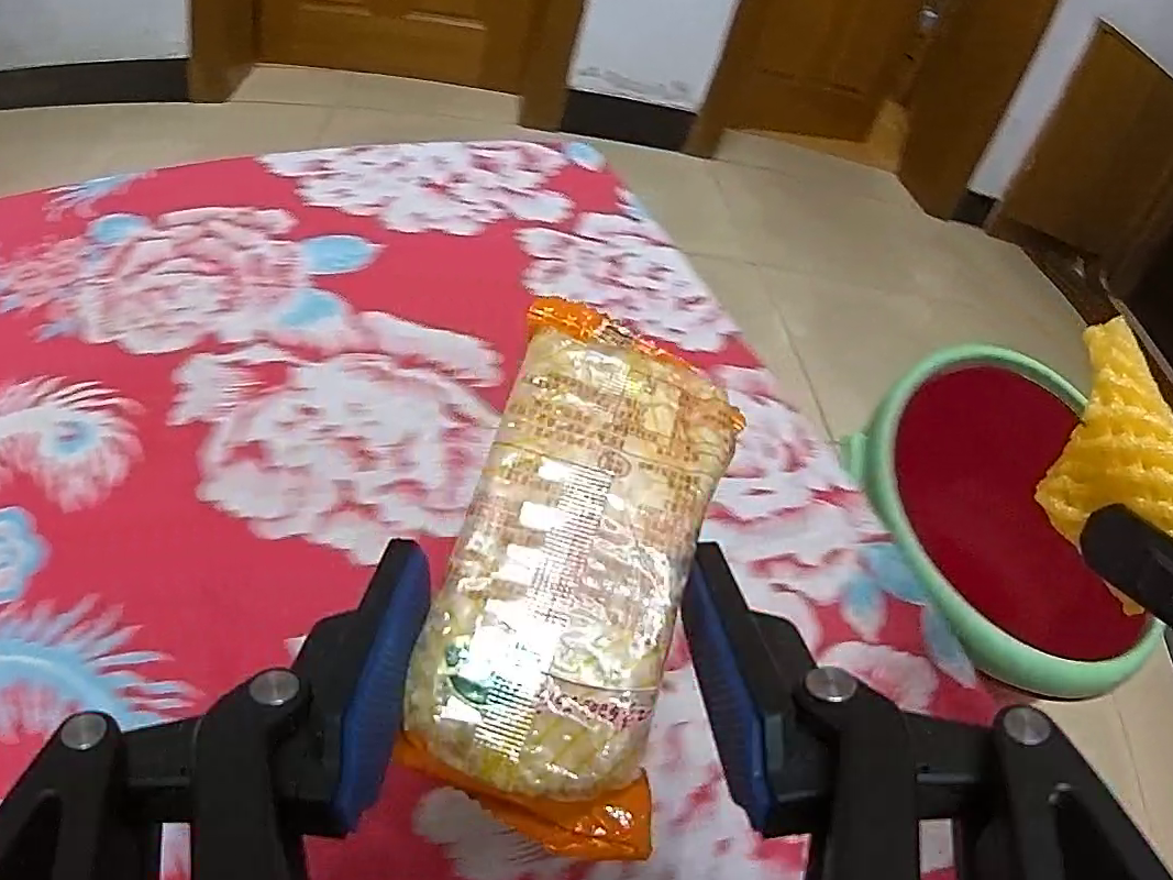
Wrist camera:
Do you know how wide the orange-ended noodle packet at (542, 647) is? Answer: Just about 1.5 in.
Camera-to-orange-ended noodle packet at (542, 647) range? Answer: 3.9 in from the camera.
